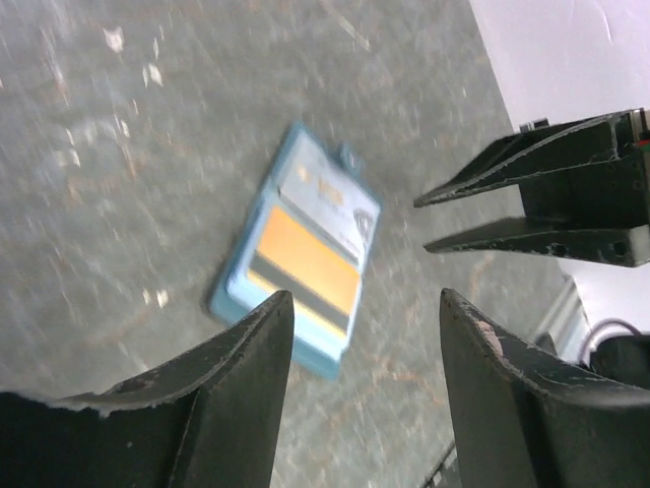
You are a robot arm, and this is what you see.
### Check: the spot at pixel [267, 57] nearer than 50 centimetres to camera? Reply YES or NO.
YES.

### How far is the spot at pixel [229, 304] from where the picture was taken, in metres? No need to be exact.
0.25 metres.

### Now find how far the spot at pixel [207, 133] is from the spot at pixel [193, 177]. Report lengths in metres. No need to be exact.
0.03 metres.

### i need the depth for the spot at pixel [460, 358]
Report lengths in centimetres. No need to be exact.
11 centimetres.

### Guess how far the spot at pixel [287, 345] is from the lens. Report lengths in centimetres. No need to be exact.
14 centimetres.

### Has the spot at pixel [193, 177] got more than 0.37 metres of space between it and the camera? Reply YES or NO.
NO.

